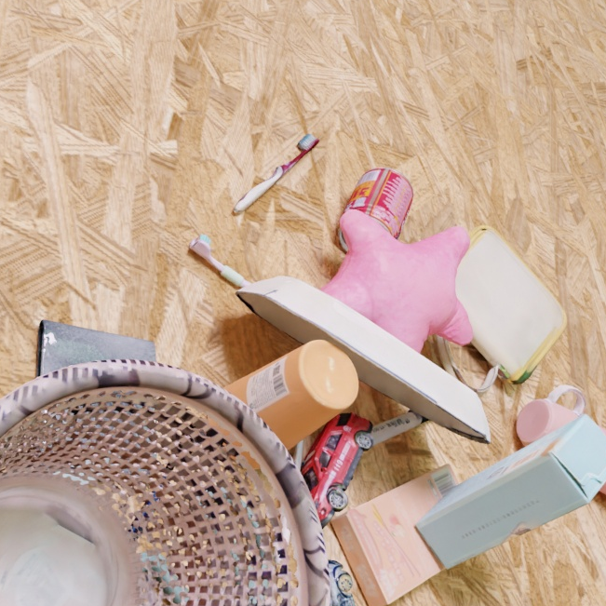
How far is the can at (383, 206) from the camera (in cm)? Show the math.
Endpoints: (357, 182), (408, 211)
Physical size: about 6.5 cm
Size in pixels = sqrt((408 - 357)^2 + (211 - 182)^2) = 59 px
Focal length: about 850 px
Depth = focal length * physical size / size in pixels = 850 * 6.5 / 59 = 93.6 cm
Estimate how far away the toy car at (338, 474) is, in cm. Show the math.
Endpoints: (366, 419), (321, 523)
Physical size: about 9.8 cm
Size in pixels = sqrt((366 - 321)^2 + (523 - 419)^2) = 113 px
Depth = focal length * physical size / size in pixels = 850 * 9.8 / 113 = 73.7 cm
